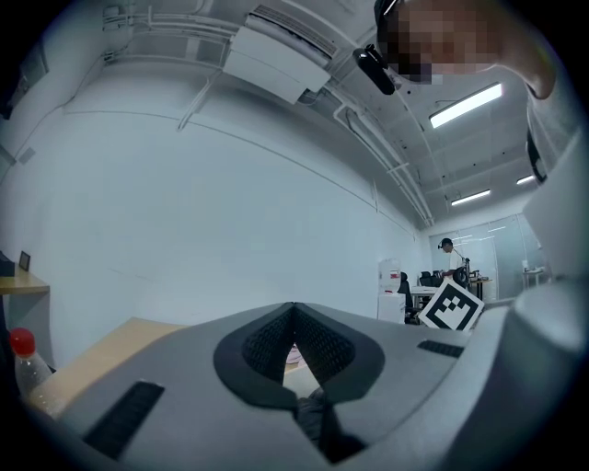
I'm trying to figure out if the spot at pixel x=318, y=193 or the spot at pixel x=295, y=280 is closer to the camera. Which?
the spot at pixel x=295, y=280
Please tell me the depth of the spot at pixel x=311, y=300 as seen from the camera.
42.6 inches
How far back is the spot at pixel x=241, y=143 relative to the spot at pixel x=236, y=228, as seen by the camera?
5.3 inches
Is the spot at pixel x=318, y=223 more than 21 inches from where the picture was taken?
yep
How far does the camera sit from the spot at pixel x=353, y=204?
68.3 inches
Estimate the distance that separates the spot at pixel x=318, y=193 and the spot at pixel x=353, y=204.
24.9 inches
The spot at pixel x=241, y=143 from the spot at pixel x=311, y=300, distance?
57.3 inches
